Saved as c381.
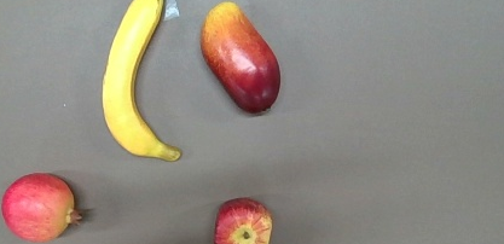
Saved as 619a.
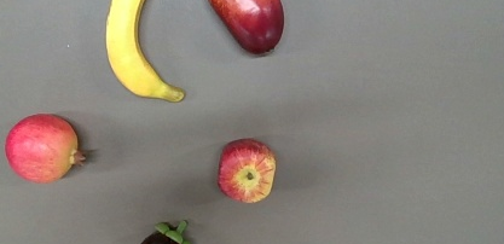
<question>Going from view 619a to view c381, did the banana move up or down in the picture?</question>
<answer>down</answer>
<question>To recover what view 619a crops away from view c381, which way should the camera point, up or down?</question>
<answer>up</answer>
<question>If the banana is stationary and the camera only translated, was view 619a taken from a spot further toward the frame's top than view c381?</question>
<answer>no</answer>
